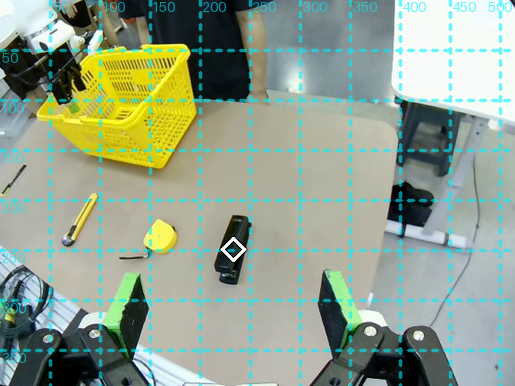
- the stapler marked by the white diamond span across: 4.2 centimeters
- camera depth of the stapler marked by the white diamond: 52.7 centimeters
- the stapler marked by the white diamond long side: 12.1 centimeters
